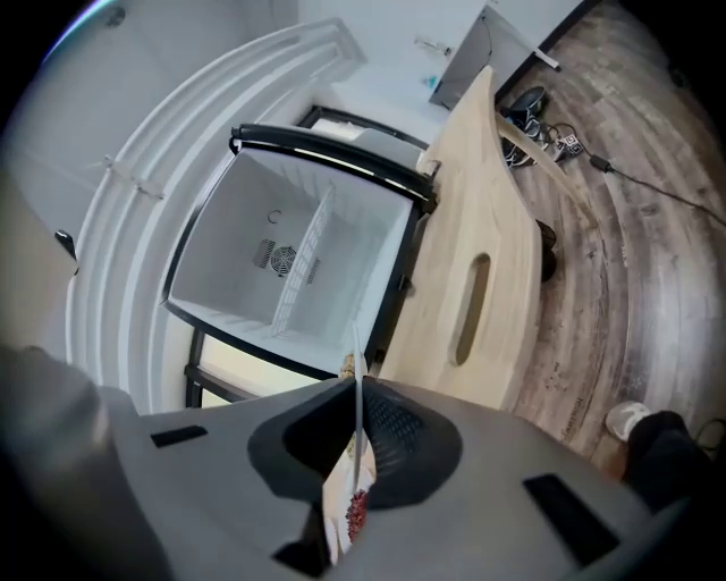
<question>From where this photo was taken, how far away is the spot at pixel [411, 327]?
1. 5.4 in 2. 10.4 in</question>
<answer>2</answer>
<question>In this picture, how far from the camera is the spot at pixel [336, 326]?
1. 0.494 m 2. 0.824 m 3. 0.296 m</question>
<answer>1</answer>
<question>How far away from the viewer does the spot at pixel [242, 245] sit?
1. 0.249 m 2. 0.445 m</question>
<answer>2</answer>
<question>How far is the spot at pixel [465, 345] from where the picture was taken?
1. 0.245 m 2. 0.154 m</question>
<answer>2</answer>
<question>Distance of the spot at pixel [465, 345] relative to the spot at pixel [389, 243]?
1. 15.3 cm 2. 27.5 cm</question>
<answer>2</answer>
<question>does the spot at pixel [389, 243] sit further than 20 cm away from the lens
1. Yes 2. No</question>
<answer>1</answer>
